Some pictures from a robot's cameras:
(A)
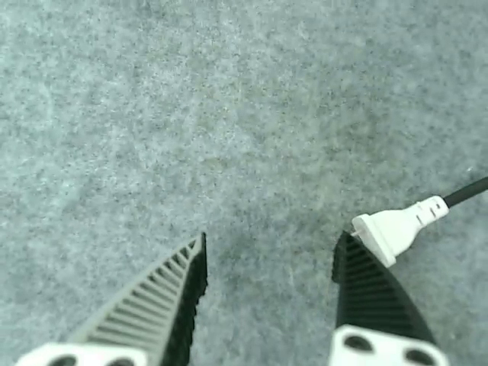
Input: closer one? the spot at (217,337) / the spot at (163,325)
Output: the spot at (163,325)
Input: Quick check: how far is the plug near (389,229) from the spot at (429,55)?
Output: roughly 10.2 centimetres
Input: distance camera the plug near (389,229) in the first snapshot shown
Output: roughly 14.7 centimetres
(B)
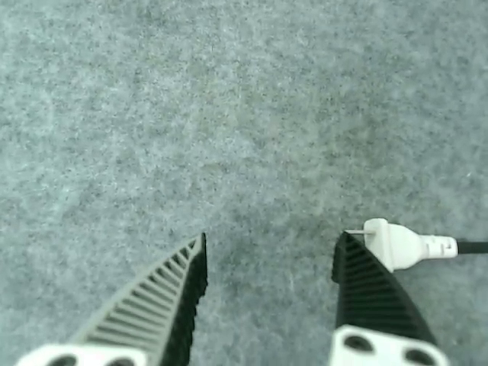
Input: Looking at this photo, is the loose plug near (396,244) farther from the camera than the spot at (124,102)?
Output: no
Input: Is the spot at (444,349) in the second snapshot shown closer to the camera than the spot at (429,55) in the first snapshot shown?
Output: yes
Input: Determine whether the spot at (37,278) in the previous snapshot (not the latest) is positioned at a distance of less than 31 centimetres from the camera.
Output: yes
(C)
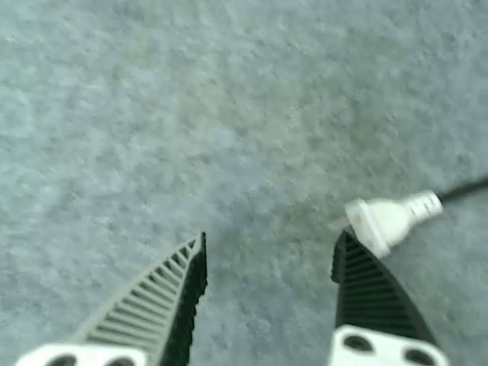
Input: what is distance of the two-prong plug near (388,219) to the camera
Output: roughly 14.3 centimetres
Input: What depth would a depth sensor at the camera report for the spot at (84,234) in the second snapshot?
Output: roughly 15.4 centimetres
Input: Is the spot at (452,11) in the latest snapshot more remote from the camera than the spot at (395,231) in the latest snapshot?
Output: yes
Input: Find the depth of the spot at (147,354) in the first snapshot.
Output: roughly 7.4 centimetres
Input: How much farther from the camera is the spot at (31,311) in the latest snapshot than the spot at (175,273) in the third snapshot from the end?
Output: 4.1 centimetres
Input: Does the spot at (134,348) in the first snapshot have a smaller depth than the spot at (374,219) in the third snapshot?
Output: yes
